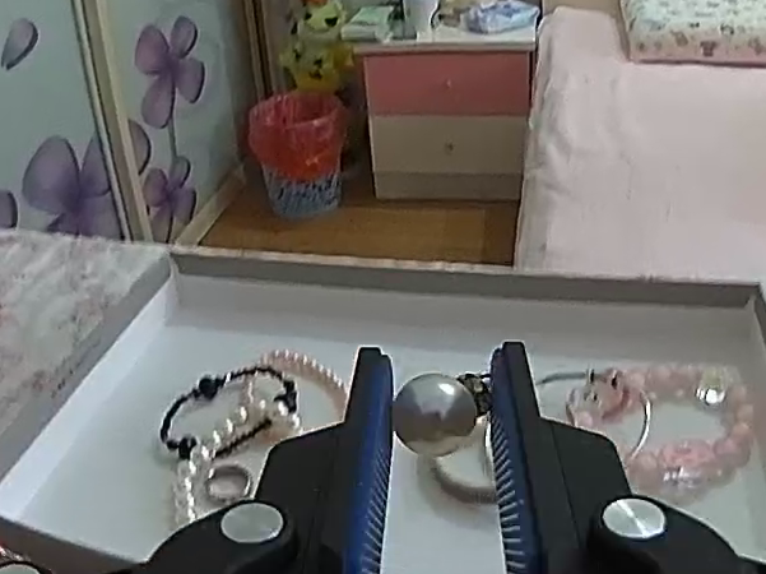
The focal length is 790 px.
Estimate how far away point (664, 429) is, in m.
0.327
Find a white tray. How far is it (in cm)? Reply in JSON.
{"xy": [72, 481], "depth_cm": 30.7}
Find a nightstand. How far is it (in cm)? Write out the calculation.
Location: (446, 101)
Edge pixels: (445, 28), (445, 199)
Span in the image = 199 − 28 = 171 px
Actual span ≈ 46.2 cm
Depth = focal length × actual span / span in the image = 790 × 46.2 / 171 = 213.4 cm
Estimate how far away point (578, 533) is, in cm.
7.5
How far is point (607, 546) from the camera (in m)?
0.071
